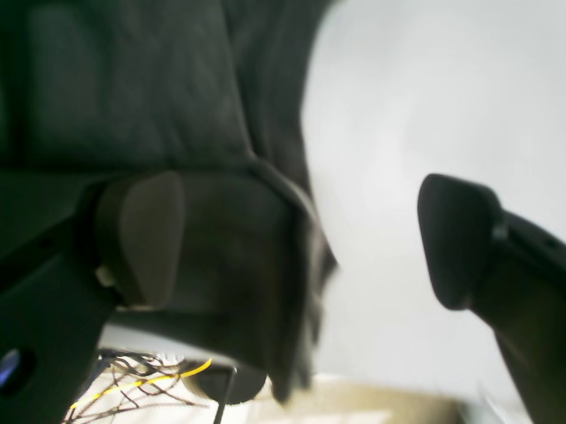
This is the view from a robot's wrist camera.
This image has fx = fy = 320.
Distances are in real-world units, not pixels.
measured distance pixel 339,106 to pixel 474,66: 78 mm
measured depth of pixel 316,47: 172 mm
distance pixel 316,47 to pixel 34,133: 133 mm
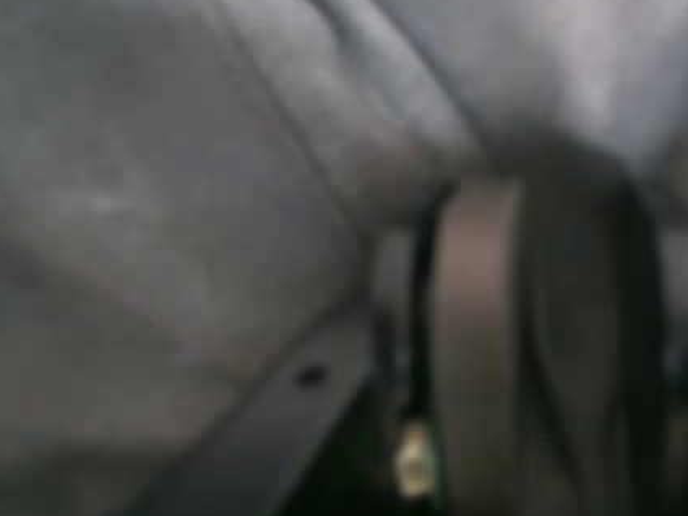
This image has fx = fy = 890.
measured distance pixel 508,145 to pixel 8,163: 61 mm
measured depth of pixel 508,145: 109 mm
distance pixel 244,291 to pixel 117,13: 37 mm
